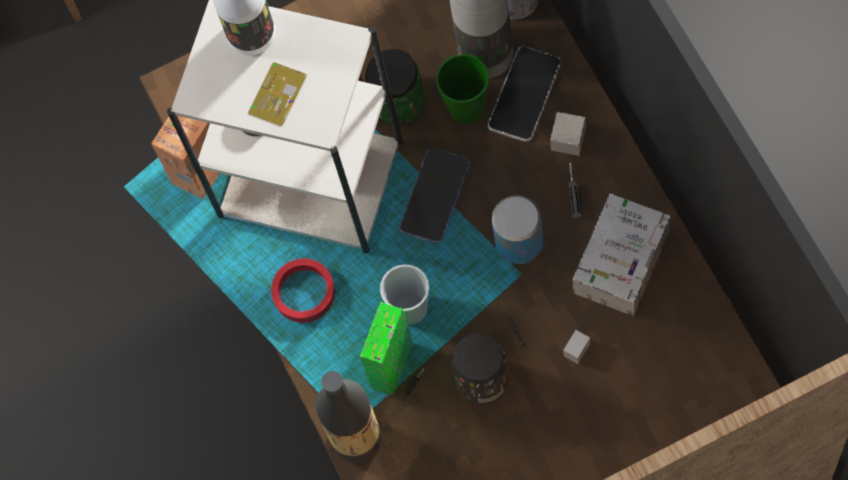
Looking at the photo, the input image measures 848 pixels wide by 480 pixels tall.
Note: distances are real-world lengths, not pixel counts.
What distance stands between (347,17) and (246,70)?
0.505m

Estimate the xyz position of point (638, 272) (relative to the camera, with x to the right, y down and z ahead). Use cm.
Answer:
(32.3, 4.9, 326.7)

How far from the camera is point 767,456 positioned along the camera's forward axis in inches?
114.61

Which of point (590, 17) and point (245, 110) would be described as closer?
point (245, 110)

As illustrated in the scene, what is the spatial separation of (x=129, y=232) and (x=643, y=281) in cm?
123.7

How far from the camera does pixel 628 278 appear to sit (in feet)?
10.714

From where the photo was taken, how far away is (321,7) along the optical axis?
139.46 inches

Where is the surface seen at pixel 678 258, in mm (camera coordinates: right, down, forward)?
(392, 28, 3340)

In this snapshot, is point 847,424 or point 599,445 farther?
point 599,445

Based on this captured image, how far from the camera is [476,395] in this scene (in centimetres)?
323.1

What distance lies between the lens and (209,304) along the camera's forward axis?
4059 millimetres

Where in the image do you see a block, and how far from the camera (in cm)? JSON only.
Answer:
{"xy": [568, 133], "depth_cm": 338.2}

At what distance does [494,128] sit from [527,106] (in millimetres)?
64

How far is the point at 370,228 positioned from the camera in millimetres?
3385

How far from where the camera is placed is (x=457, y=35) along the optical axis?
3.374 meters

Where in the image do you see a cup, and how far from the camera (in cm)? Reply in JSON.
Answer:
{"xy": [463, 87], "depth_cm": 345.1}

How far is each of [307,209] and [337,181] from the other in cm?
21.4

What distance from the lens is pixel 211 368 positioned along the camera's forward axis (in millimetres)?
4015

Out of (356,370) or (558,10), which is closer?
(356,370)
